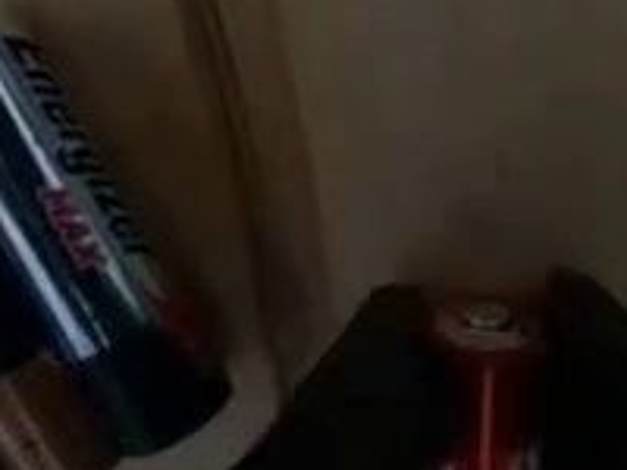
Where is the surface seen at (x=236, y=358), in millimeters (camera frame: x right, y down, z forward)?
(-8, 12, 106)

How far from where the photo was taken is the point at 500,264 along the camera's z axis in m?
0.096

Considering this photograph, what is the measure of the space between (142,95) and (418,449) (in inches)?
1.73

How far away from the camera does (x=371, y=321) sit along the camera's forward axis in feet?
0.304

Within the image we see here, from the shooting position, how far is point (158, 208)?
0.101 metres

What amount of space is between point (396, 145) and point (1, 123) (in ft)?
0.120

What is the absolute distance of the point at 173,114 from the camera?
0.096 metres

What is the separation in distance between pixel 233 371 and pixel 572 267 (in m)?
0.036

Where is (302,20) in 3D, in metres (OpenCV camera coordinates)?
(-0.001, -0.019, 0.090)

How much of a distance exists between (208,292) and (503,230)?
1.20 inches

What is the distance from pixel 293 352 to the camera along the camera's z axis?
104 mm

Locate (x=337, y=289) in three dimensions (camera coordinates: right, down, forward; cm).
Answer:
(0.3, 0.5, 10.0)

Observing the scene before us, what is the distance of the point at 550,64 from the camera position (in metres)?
0.087

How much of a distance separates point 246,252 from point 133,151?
1.4cm

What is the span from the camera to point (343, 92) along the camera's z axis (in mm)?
92

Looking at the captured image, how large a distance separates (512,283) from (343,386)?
0.025 metres

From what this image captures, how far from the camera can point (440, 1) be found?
0.087 m

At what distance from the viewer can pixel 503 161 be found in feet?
0.299
